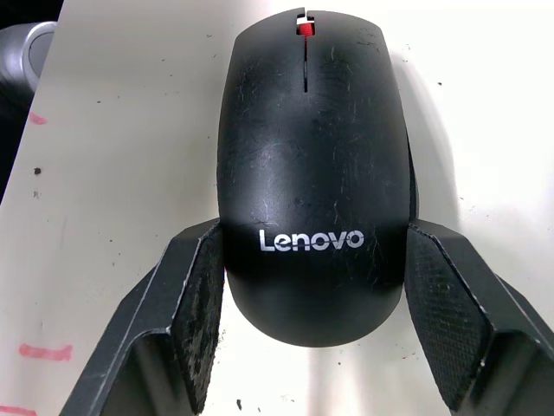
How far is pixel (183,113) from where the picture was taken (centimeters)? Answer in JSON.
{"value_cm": 13.4}

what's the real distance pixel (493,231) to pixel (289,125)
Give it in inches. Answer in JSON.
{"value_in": 3.1}

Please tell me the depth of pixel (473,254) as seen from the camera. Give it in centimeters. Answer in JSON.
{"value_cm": 6.7}

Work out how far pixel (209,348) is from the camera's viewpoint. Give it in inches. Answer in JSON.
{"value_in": 2.9}

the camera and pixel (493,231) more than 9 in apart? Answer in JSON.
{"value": false}

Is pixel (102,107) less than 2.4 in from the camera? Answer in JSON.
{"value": false}

